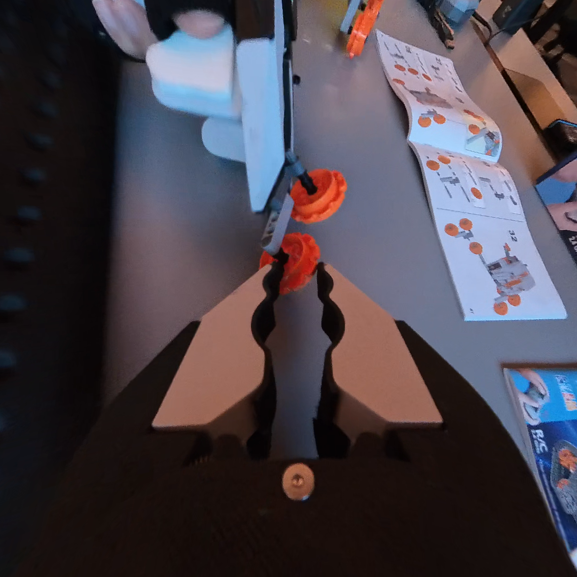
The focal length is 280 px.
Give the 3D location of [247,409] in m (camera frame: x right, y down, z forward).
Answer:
(-0.010, 0.030, 0.069)

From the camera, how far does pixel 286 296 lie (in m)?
0.17

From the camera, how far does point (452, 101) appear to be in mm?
309

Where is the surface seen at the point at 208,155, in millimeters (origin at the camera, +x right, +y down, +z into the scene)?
(-55, -92, 195)

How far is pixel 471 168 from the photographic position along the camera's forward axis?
0.893 ft

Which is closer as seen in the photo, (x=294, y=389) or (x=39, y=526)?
(x=39, y=526)

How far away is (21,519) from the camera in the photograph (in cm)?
9.3

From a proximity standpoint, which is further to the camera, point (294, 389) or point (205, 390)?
point (294, 389)

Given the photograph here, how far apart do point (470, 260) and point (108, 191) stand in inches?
10.52

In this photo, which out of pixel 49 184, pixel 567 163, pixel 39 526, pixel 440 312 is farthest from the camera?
pixel 567 163

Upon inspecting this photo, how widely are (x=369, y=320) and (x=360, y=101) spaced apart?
270 millimetres

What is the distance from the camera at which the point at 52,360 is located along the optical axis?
0.11 meters

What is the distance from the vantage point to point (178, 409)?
0.07 metres

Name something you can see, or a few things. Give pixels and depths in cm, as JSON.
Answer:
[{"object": "black perforated panel", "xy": [28, 210], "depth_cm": 13.0}, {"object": "grey table", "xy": [365, 245], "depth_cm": 20.4}, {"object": "small grey beam assembly", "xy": [276, 226], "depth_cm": 15.1}, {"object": "open instruction booklet", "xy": [472, 181], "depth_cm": 26.4}]

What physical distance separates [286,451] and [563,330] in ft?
0.87

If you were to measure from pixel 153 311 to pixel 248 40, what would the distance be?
127 millimetres

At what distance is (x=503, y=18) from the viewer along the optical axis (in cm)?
47.9

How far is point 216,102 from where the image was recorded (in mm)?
121
